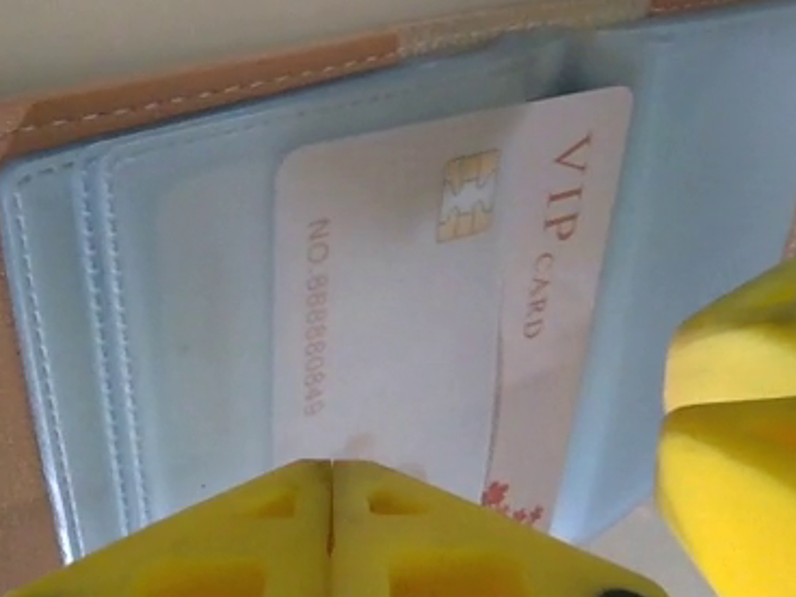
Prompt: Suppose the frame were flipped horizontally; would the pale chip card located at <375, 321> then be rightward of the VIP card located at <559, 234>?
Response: Yes

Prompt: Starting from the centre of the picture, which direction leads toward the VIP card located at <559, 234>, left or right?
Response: Right

